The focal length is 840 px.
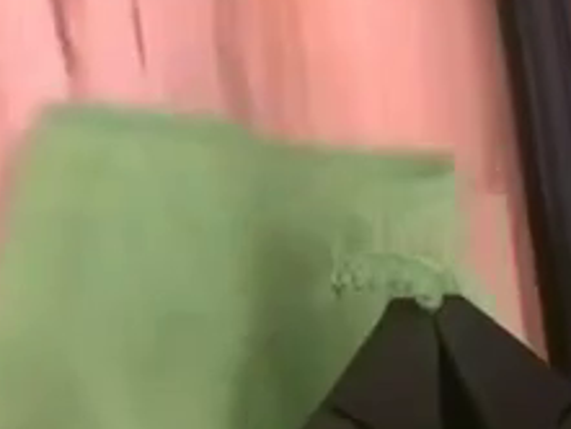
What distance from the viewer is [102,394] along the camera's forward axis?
0.737 feet

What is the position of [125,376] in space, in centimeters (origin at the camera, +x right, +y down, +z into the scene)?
(-4.2, 4.3, 22.7)

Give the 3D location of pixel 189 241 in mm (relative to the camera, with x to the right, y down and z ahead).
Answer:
(-26, 7, 237)

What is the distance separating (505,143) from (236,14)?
0.101 m

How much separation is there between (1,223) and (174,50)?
0.068 meters

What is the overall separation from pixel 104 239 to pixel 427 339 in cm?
15.3

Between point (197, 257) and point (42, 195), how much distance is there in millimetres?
45

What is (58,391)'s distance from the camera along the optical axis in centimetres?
22.1

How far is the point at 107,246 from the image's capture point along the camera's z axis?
0.751 feet

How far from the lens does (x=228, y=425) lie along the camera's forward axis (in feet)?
0.773

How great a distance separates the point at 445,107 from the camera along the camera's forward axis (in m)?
0.273

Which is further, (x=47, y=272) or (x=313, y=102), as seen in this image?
(x=313, y=102)

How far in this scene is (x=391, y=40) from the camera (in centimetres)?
26.7

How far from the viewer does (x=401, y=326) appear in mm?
94

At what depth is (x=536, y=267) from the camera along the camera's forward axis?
11.00 inches

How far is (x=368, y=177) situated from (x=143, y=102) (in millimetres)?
72

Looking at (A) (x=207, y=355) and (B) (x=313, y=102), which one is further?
(B) (x=313, y=102)

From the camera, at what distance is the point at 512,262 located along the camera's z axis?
0.277m

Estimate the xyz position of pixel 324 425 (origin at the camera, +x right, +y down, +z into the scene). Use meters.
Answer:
(0.003, 0.018, 0.071)

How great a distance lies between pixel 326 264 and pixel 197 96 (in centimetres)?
6.2
